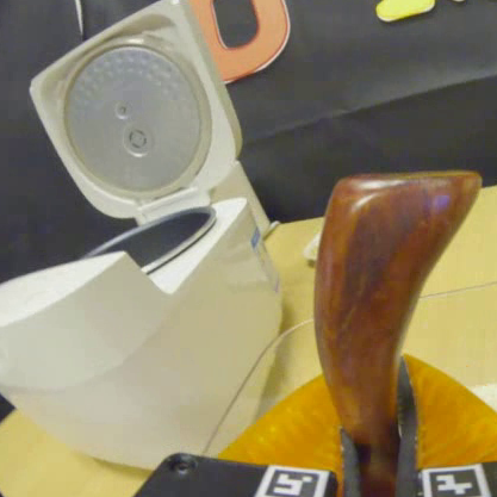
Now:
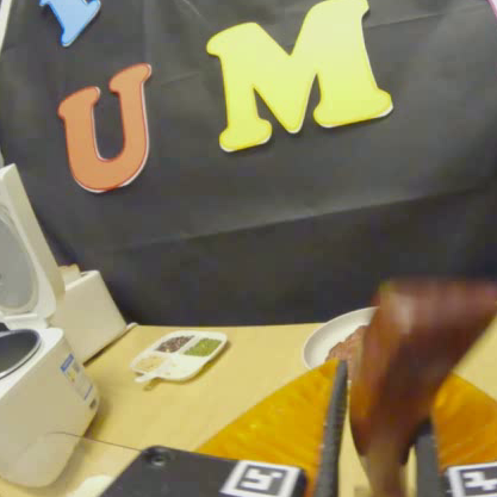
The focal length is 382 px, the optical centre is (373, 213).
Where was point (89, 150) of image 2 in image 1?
[213, 42]
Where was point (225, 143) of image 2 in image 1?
[383, 13]
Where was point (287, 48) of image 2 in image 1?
out of view
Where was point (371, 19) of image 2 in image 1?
out of view
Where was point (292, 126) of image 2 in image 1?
out of view
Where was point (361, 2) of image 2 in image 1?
out of view
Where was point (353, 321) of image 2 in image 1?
out of view
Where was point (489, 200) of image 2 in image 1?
out of view
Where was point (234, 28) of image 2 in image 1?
out of view
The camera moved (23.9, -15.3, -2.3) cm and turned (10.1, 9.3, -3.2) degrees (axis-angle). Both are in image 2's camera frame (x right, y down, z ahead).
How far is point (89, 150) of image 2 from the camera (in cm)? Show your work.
Same point in image 1: (213, 42)
Lens distortion: too large to triangulate
Depth by eye ≈ 71.5 cm
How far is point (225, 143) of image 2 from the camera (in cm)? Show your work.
Same point in image 1: (383, 13)
Lens distortion: too large to triangulate
Depth by eye ≈ 74.2 cm
